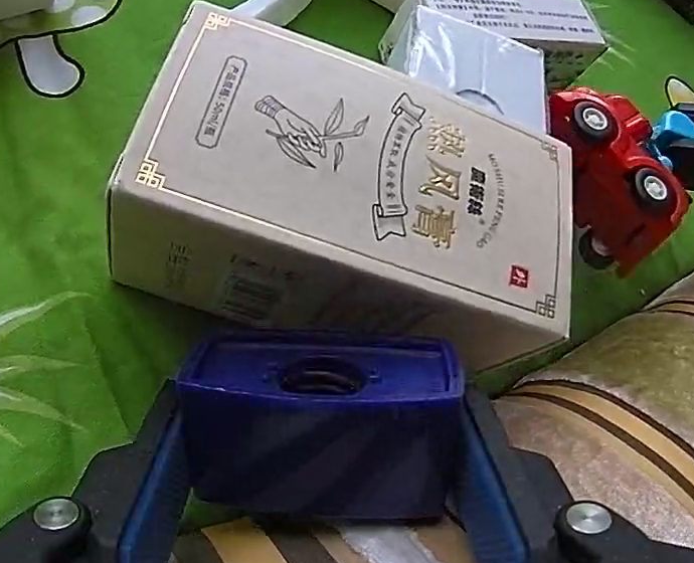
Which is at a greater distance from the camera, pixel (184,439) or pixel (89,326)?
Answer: Pixel (89,326).
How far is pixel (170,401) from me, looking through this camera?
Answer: 4.3 inches.
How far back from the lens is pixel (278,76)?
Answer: 4.8 inches.
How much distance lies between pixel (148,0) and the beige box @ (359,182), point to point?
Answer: 4.4 inches.
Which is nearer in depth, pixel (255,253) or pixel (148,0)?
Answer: Pixel (255,253).
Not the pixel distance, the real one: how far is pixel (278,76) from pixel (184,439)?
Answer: 2.9 inches.
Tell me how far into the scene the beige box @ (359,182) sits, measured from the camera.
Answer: 4.7 inches.
